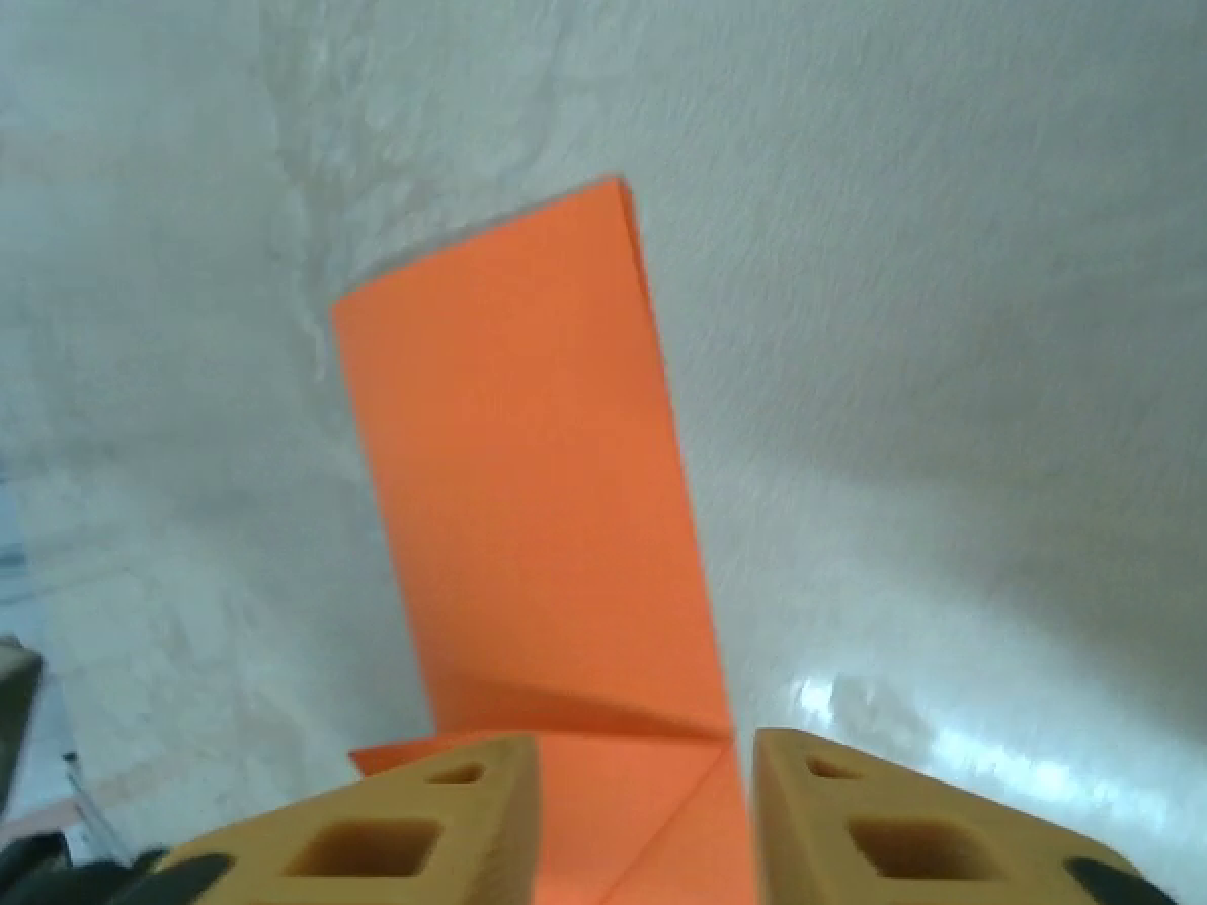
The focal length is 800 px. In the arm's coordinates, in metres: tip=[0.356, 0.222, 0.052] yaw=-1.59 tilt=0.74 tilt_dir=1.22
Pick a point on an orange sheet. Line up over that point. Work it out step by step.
Orange sheet: at (507, 375)
Where the gripper would land: (827, 647)
Gap right in the picture ≈ -0.074 m
Gap up in the picture ≈ 0.038 m
Picture right, in the arm's axes = (cos(yaw), sin(yaw)) = (cos(-1.59), sin(-1.59)) = (-0.019, -1.000)
Picture up, in the arm's axes = (-sin(yaw), cos(yaw)) = (1.000, -0.019)
Move = gap right × picture right + gap up × picture up = -0.074 × (-0.019, -1.000) + 0.038 × (1.000, -0.019) = (0.039, 0.073) m
New position = tip + move = (0.356, 0.222) + (0.039, 0.073) = (0.395, 0.295) m
Length of the move = √(0.039² + 0.073²) = 0.083 m
Lined up to begin with (within 0.02 m)? 0.083 ≥ 0.02, so no
